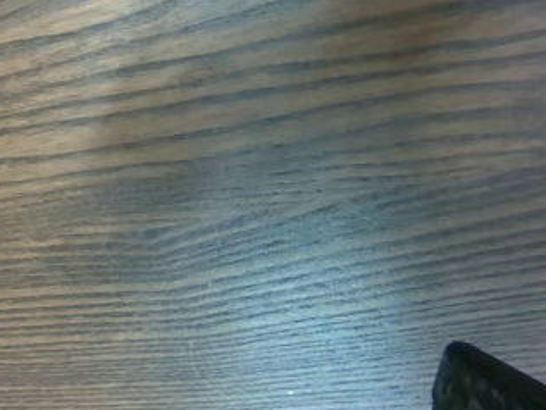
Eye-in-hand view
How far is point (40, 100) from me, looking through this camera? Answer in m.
0.160 metres
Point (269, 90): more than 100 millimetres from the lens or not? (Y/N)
Y
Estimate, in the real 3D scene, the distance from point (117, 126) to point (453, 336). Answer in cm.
12.0 centimetres
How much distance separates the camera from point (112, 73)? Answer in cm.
15.5 centimetres
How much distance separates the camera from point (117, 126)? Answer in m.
0.162 metres
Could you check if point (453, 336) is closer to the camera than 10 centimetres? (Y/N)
N
